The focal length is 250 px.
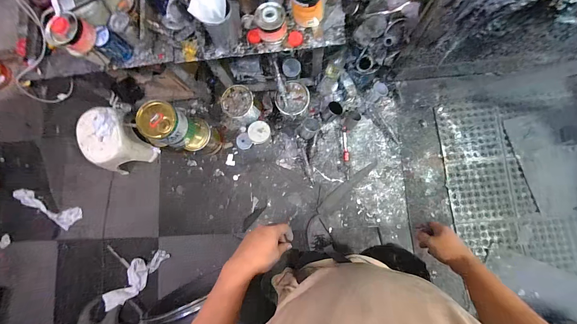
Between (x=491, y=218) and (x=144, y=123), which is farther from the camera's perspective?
(x=491, y=218)

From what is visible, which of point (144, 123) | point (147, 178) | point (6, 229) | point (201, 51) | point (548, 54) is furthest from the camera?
point (6, 229)

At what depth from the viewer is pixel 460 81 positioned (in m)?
1.28

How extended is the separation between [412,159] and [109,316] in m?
1.82

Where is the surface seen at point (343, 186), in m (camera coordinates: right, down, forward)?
(0.292, 0.129, 1.329)

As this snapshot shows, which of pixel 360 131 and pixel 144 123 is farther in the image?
pixel 360 131

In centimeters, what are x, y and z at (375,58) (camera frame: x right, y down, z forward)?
(39.9, -47.4, 114.6)

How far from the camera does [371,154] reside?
135.6 cm

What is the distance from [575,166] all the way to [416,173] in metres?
0.68

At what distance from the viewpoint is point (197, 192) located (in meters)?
1.41

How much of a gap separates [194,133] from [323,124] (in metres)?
0.69

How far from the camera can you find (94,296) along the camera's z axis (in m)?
1.41

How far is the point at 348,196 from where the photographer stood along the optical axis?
1.32 meters

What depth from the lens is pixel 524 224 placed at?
121.8 cm

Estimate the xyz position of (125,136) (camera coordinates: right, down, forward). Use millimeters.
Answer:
(-858, -132, 1314)

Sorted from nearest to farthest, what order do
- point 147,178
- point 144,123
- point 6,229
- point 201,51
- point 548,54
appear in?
point 201,51 → point 144,123 → point 548,54 → point 147,178 → point 6,229

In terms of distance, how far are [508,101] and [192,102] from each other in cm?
168.2

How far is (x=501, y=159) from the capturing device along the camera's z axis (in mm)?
1262

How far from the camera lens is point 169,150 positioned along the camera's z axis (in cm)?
142.7

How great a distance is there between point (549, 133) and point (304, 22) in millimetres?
1298

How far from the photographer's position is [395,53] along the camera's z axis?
3.674 feet

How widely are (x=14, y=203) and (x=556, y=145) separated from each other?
3251 mm

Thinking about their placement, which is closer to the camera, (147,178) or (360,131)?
(360,131)
